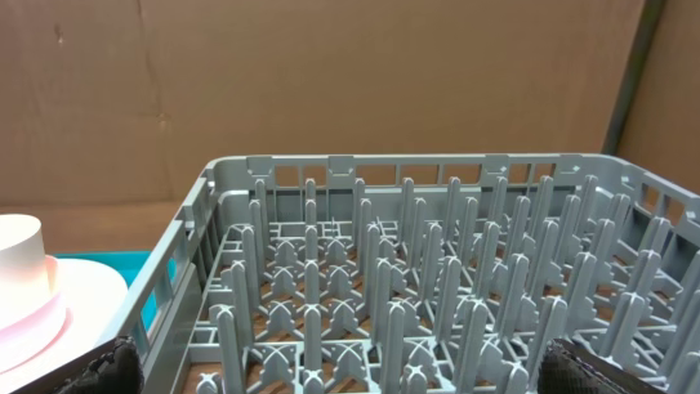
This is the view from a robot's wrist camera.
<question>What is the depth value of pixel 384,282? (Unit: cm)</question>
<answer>about 30.0 cm</answer>
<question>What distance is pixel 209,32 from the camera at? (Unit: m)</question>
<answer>about 0.508 m</answer>
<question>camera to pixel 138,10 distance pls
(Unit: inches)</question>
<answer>about 19.2 in</answer>
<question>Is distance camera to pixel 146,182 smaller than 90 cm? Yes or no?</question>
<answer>yes</answer>
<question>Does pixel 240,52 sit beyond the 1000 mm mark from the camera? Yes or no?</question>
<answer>no</answer>
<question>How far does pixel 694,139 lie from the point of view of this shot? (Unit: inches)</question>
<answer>about 21.5 in</answer>
